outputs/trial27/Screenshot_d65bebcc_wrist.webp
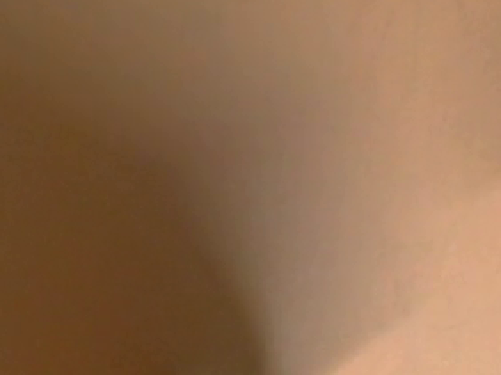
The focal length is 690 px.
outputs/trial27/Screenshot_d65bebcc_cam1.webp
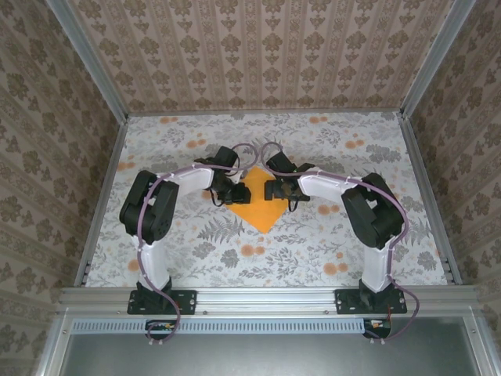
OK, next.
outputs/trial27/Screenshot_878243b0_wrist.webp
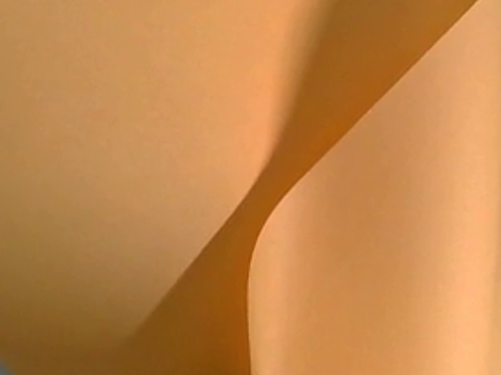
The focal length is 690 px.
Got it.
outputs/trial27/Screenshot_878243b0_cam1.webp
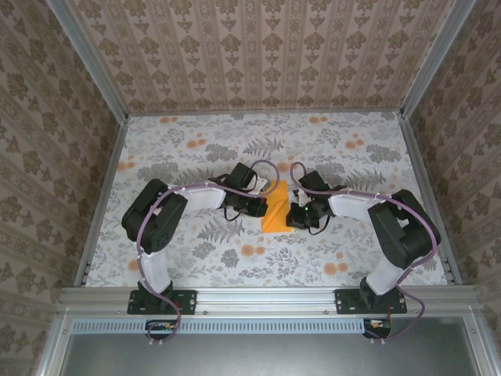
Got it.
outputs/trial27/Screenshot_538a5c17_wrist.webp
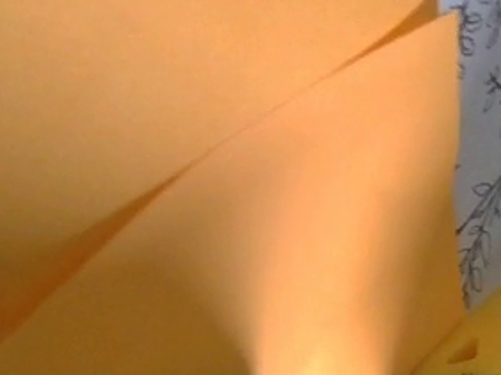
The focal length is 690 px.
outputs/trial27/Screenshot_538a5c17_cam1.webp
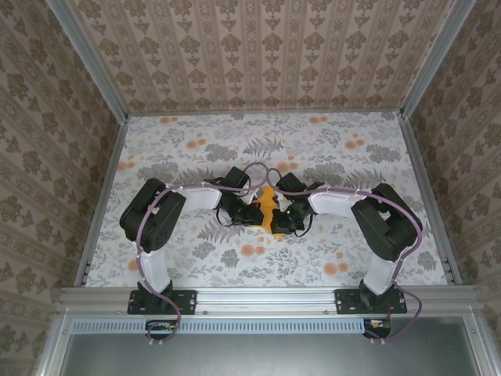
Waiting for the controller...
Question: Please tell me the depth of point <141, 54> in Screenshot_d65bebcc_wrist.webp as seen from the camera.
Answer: 7.7cm

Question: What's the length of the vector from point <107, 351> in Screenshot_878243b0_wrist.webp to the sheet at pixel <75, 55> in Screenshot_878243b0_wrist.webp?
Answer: 3.8cm

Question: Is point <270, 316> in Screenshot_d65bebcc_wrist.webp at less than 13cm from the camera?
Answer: yes

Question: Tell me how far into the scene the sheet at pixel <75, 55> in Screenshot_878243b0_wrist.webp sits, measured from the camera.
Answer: 8.6cm

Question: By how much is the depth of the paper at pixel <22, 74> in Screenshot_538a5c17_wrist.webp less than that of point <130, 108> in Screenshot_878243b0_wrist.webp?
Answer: 3.3cm

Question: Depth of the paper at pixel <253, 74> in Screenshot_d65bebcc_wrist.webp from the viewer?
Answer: 8.4cm

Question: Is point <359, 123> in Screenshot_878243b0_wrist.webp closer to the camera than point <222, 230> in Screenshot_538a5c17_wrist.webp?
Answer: no

